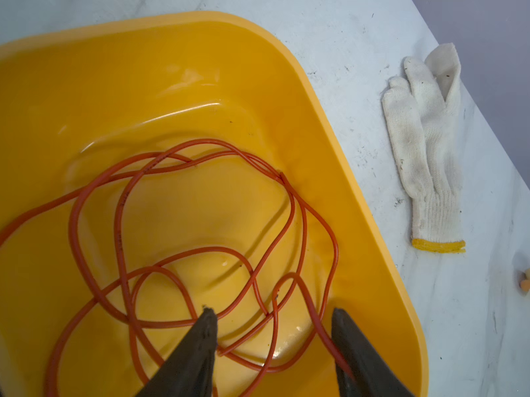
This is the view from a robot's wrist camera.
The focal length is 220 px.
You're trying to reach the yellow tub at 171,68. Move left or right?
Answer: Left.
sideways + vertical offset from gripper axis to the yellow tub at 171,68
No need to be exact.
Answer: Left: 6 centimetres; up: 9 centimetres.
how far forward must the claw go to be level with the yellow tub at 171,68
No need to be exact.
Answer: Around 9 centimetres.
